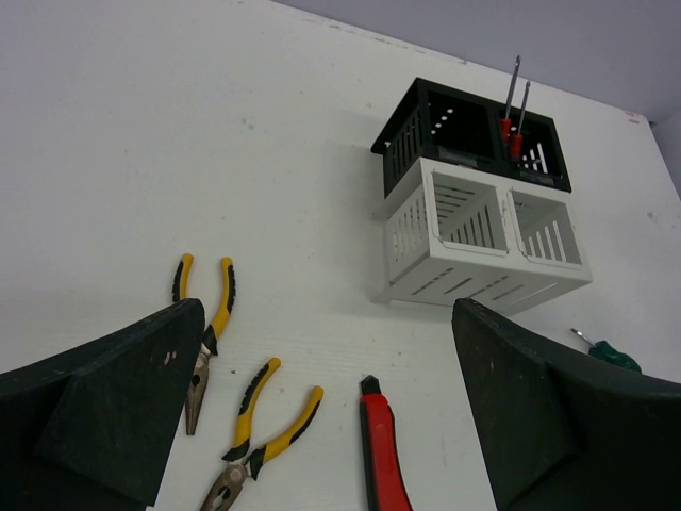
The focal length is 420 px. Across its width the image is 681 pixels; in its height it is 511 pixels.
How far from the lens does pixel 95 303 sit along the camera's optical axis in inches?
14.63

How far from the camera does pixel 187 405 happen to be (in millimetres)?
359

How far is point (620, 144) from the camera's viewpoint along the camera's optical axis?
762 mm

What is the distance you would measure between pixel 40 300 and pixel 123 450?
0.336 meters

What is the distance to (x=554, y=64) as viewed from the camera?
71.5cm

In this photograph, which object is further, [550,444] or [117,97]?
[117,97]

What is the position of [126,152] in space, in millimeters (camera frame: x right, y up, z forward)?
(-231, 115, 437)

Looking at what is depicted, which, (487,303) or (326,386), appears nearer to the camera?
(326,386)

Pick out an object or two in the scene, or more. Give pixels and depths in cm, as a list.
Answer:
- black box (402, 144): 47.6 cm

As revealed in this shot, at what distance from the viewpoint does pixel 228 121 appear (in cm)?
49.5

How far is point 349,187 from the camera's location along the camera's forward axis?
0.515 meters

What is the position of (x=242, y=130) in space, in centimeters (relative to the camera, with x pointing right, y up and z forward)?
(-12.1, 15.7, 49.7)

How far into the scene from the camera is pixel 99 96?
452 millimetres

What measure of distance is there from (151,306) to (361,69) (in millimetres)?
444

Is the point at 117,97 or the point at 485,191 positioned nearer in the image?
the point at 485,191

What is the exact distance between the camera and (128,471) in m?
0.098

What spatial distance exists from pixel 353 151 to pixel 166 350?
1.508 ft

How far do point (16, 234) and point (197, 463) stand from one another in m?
0.262
